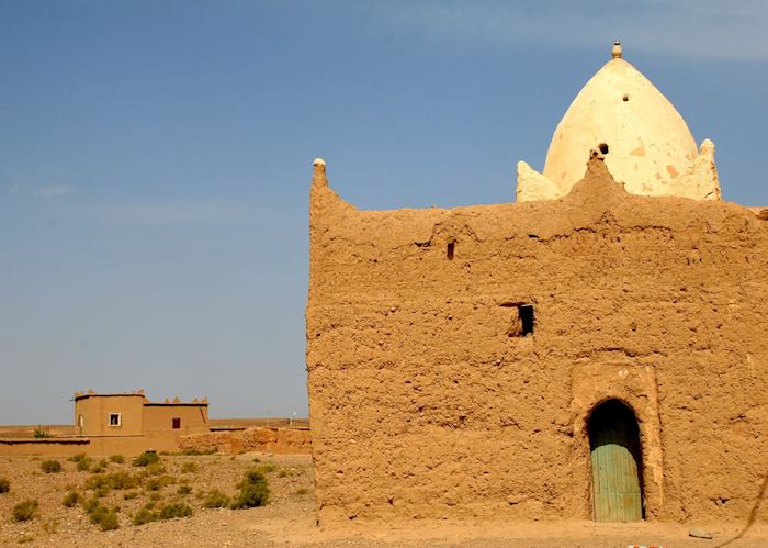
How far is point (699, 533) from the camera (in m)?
10.88
